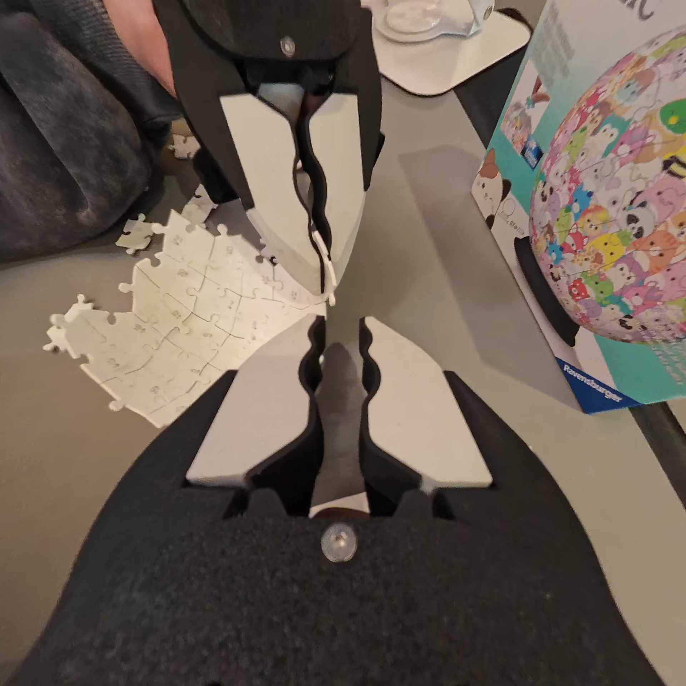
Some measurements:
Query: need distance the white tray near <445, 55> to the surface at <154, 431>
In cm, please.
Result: 45.4 cm
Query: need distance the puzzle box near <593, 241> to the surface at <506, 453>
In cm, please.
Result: 14.2 cm
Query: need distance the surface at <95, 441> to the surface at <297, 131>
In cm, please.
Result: 22.6 cm
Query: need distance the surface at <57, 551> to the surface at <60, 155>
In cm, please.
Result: 24.9 cm
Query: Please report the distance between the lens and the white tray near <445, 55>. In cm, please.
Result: 31.2 cm
